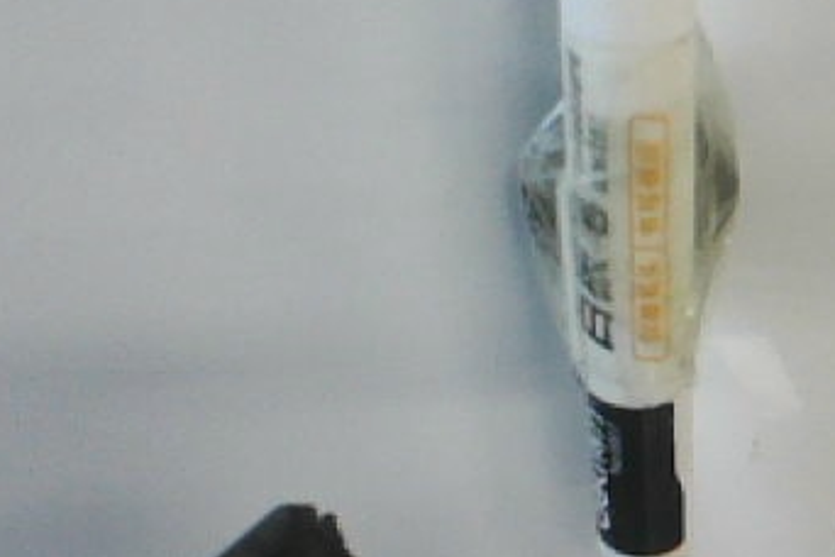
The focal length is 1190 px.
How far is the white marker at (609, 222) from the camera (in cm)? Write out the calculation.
Actual size ≈ 1.8 cm
Endpoints: (560, 222), (694, 222)
Size in pixels = 694 - 560 = 134 px
Distance = focal length · actual size / size in pixels = 1190 · 1.8 / 134 = 16.0 cm
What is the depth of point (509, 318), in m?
0.185
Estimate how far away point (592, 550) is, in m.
0.216
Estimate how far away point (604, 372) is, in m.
0.168
